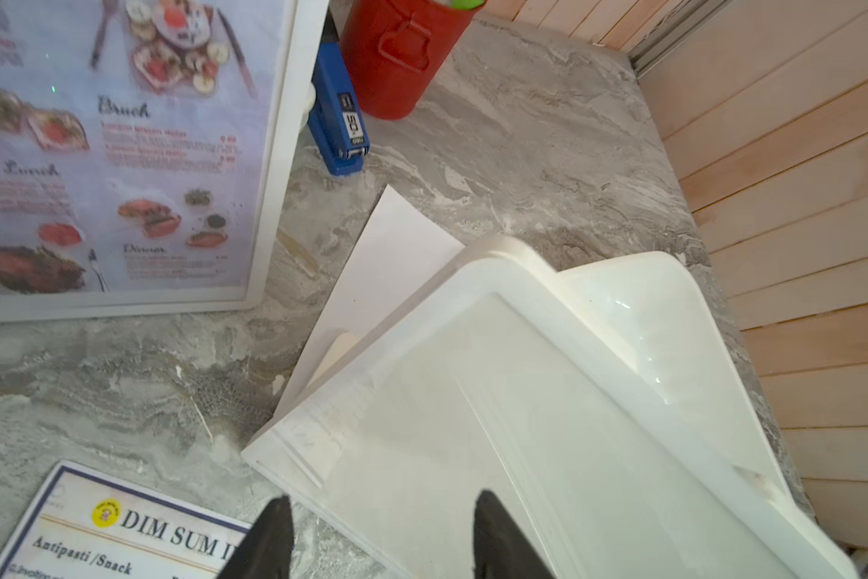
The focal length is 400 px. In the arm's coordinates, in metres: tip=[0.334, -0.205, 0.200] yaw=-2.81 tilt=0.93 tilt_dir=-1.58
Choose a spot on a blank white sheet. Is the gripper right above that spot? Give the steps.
Blank white sheet: pixel (378, 269)
Going straight down, the gripper lands at: (265, 478)
Offset right in the image ≈ 0.076 m
Offset up in the image ≈ 0.142 m
Image right, in the arm's axes = (cos(yaw), sin(yaw)) = (cos(-2.81), sin(-2.81)) = (-0.946, -0.326)
Image up, in the arm's axes = (-sin(yaw), cos(yaw)) = (0.326, -0.946)
Move = offset right × image right + offset up × image up = 0.076 × (-0.946, -0.326) + 0.142 × (0.326, -0.946) = (-0.026, -0.159) m
Goal = tip + move = (0.334, -0.205) + (-0.026, -0.159) = (0.308, -0.364) m
Distance to move = √((-0.026)² + (-0.159)²) = 0.161 m
Lined up (within 0.02 m)? 0.161 ≥ 0.02, so no
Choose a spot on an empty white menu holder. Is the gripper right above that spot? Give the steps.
Empty white menu holder: pixel (533, 442)
Going straight down, the gripper lands at: (265, 478)
Offset right in the image ≈ 0.061 m
Offset up in the image ≈ 0.014 m
Image right, in the arm's axes = (cos(yaw), sin(yaw)) = (cos(-2.81), sin(-2.81)) = (-0.946, -0.326)
Image up, in the arm's axes = (-sin(yaw), cos(yaw)) = (0.326, -0.946)
Move = offset right × image right + offset up × image up = 0.061 × (-0.946, -0.326) + 0.014 × (0.326, -0.946) = (-0.053, -0.033) m
Goal = tip + move = (0.334, -0.205) + (-0.053, -0.033) = (0.281, -0.238) m
Distance to move = √((-0.053)² + (-0.033)²) = 0.062 m
Lined up (within 0.02 m)? 0.062 ≥ 0.02, so no
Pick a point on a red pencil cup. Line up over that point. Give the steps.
Red pencil cup: pixel (402, 40)
Going straight down, the gripper lands at: (265, 478)
Offset right in the image ≈ 0.061 m
Offset up in the image ≈ 0.285 m
Image right, in the arm's axes = (cos(yaw), sin(yaw)) = (cos(-2.81), sin(-2.81)) = (-0.946, -0.326)
Image up, in the arm's axes = (-sin(yaw), cos(yaw)) = (0.326, -0.946)
Move = offset right × image right + offset up × image up = 0.061 × (-0.946, -0.326) + 0.285 × (0.326, -0.946) = (0.035, -0.289) m
Goal = tip + move = (0.334, -0.205) + (0.035, -0.289) = (0.369, -0.494) m
Distance to move = √(0.035² + (-0.289)²) = 0.291 m
Lined up before the move (within 0.02 m)? 0.291 ≥ 0.02, so no
